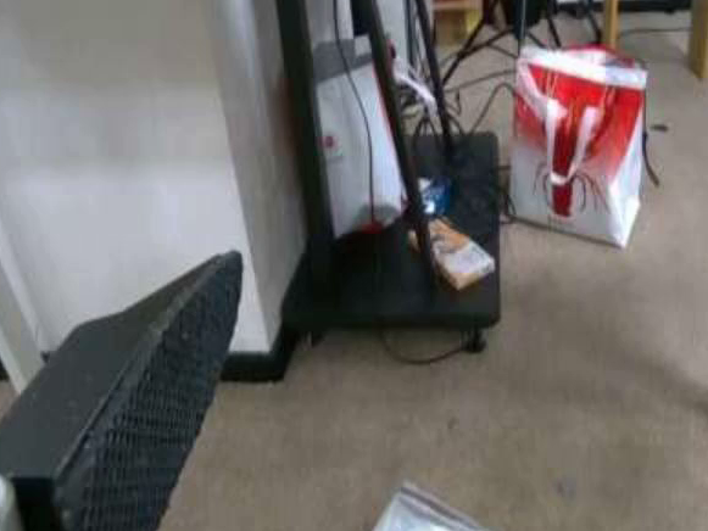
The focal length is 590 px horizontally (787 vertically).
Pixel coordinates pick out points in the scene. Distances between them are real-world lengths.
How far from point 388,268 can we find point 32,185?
0.636 m

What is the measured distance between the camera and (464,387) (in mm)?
1049

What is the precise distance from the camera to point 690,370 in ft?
3.241

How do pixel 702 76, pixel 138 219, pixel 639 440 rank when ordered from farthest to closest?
pixel 702 76 → pixel 138 219 → pixel 639 440

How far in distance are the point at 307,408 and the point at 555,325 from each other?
1.609ft

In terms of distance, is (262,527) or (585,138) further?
(585,138)

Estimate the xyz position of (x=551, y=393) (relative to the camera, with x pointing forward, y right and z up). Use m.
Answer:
(1.006, 0.348, -0.171)

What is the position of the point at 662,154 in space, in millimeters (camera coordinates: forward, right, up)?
(1573, 877, 237)

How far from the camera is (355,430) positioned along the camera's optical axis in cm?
102.1

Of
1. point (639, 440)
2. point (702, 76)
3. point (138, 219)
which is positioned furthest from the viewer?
point (702, 76)

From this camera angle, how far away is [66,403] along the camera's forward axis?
0.259 feet

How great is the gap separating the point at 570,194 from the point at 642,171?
0.388 m

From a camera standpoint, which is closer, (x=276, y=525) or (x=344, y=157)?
(x=276, y=525)

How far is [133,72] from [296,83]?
25.2cm

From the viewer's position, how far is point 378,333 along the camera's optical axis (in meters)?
1.199

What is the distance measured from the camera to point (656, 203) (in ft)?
4.591

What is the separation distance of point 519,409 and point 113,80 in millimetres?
768

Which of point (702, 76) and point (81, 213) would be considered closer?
point (81, 213)

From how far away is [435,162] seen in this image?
1.485 m

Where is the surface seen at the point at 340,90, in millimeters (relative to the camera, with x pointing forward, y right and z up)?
(1130, -22, 249)

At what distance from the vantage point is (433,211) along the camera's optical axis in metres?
1.318

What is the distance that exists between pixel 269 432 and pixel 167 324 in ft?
3.246

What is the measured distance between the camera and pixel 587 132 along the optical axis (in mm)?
1209
